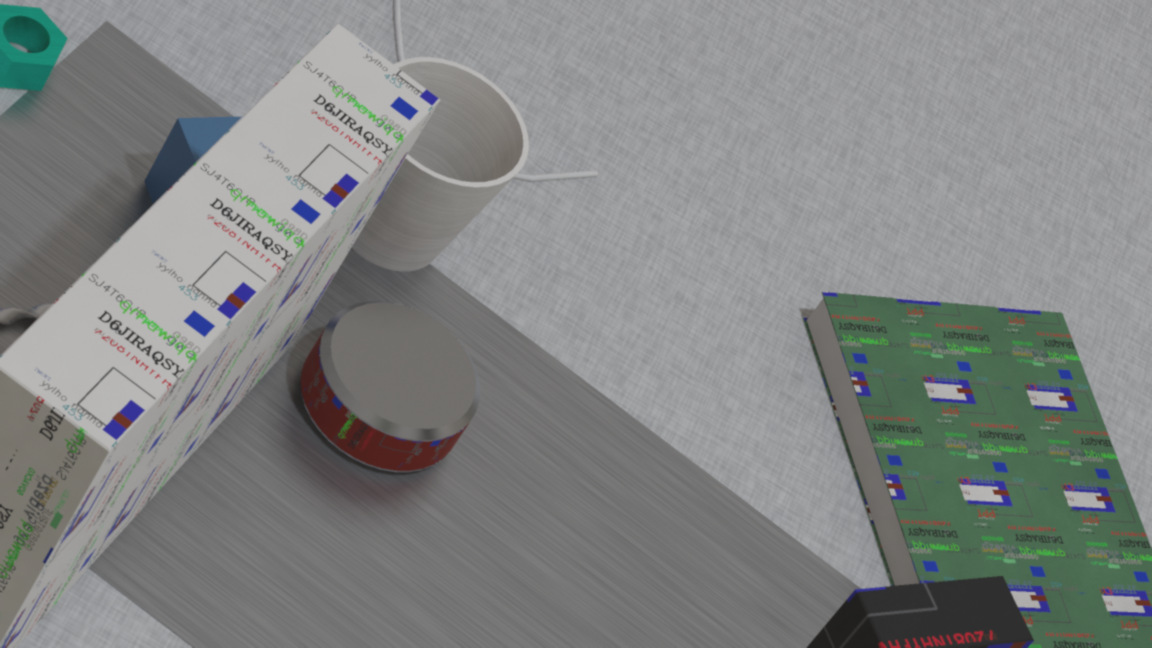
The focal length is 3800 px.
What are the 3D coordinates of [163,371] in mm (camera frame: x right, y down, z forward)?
(-172, 20, 1586)

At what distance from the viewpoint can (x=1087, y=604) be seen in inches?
78.03

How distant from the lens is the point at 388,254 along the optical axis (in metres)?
1.940

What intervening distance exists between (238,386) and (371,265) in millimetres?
164

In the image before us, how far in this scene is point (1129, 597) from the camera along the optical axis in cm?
199.9

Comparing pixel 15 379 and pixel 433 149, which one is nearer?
pixel 15 379

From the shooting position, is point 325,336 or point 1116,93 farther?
point 1116,93

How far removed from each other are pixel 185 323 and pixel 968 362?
58.9 centimetres

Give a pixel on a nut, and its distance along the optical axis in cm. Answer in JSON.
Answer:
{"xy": [32, 38], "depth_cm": 193.3}

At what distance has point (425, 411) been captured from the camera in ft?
6.077

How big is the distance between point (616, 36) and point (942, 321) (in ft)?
0.816

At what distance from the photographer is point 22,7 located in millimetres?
1927

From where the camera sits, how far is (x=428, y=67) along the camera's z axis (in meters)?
1.934

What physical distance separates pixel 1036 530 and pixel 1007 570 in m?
0.038

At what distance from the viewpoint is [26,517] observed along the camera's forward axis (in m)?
1.594

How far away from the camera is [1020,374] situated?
2071mm

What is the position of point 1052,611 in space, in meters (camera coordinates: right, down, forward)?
(0.247, 0.149, 1.968)

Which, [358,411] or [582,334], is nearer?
[358,411]
